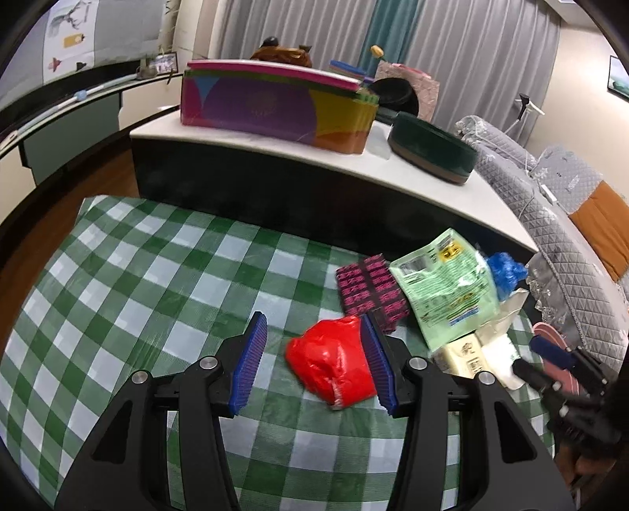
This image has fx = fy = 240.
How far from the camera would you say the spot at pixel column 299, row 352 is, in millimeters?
170
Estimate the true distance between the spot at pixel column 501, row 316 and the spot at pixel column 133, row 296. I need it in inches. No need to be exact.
15
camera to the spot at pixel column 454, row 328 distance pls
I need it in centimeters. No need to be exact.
21
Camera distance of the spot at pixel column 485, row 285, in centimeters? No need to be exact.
21
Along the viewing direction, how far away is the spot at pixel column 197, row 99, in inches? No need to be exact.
9
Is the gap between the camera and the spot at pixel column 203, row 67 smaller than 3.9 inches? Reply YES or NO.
NO.
